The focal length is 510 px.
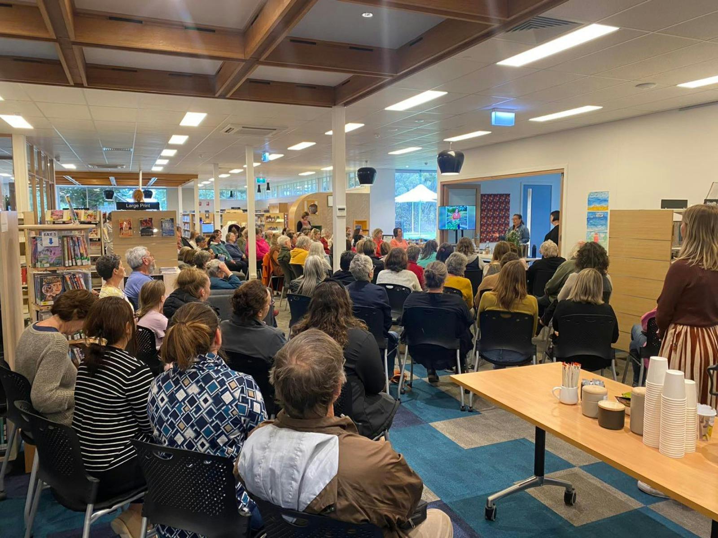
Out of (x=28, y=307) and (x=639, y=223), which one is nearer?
(x=28, y=307)

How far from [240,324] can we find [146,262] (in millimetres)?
2461

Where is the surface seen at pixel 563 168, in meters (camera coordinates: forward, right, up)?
(8.98, 3.62, 1.78)

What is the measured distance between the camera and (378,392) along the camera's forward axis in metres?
2.80

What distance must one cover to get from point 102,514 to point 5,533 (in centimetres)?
106

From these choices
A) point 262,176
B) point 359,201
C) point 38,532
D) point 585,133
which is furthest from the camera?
point 262,176

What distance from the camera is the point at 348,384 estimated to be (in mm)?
2598

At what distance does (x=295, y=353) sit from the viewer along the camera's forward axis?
1609 mm

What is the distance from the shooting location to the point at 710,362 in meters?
2.69

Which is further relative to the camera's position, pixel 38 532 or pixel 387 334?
pixel 387 334

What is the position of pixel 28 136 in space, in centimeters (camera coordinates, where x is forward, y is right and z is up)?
(915, -594, 239)

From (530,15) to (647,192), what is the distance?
16.9 feet

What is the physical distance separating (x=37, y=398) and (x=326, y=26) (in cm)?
348

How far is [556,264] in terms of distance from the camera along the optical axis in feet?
21.4

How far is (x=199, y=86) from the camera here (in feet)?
19.4

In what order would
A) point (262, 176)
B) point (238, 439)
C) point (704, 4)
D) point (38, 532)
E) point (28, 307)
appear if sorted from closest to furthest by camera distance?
point (238, 439) → point (38, 532) → point (704, 4) → point (28, 307) → point (262, 176)

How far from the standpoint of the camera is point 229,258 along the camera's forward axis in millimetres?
9148

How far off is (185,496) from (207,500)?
0.09 meters

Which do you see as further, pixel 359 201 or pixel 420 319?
pixel 359 201

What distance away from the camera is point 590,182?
846 centimetres

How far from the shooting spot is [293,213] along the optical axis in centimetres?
1599

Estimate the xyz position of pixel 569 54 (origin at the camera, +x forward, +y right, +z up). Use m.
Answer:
(4.55, 1.88, 1.93)

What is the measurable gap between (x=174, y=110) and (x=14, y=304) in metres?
4.19
